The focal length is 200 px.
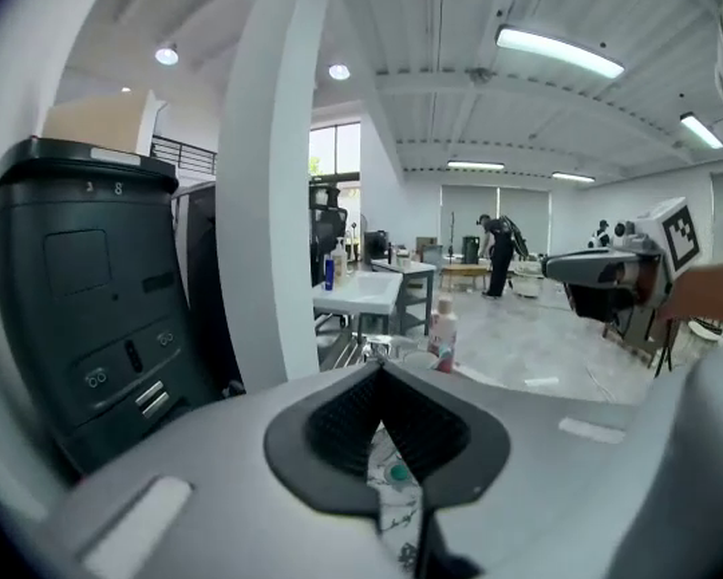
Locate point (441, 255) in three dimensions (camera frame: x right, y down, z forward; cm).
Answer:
(193.4, -81.3, 463.1)

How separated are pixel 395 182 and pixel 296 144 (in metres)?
4.80

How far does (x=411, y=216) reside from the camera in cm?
482.9

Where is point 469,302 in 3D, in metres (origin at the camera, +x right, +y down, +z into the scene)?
(1.728, 0.233, 3.009)

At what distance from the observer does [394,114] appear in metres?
2.18

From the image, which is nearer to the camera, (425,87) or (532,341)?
(425,87)

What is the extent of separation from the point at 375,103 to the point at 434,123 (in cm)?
122.4

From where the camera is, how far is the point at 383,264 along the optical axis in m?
2.06

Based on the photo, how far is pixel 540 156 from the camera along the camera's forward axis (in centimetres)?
248.3

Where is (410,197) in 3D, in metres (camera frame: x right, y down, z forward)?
(1.223, -2.314, 4.683)

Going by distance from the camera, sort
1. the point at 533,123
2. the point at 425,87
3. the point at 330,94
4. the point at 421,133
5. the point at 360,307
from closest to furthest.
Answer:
1. the point at 360,307
2. the point at 425,87
3. the point at 533,123
4. the point at 421,133
5. the point at 330,94

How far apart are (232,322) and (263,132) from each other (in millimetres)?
598

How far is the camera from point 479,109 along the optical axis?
1765 mm

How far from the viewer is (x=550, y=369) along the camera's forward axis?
134.7 centimetres

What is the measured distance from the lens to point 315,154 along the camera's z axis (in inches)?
196.31

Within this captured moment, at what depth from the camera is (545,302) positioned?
271.1cm

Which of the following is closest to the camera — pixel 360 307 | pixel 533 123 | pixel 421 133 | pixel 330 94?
pixel 360 307

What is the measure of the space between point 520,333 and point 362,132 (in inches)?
218.92

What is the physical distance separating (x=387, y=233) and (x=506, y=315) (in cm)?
351.6

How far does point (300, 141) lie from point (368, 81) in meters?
1.65

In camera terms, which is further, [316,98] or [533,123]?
[316,98]

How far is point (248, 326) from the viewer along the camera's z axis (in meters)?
0.61

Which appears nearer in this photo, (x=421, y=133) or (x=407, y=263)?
(x=407, y=263)
